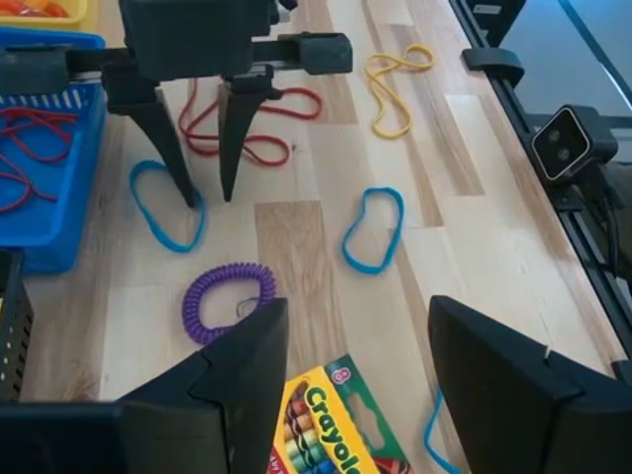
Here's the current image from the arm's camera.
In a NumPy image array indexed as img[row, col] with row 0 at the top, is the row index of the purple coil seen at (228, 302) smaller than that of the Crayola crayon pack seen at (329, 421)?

Yes

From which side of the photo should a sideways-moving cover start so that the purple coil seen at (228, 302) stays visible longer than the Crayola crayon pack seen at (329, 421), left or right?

Right

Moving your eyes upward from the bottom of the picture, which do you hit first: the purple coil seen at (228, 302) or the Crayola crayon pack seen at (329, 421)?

The Crayola crayon pack

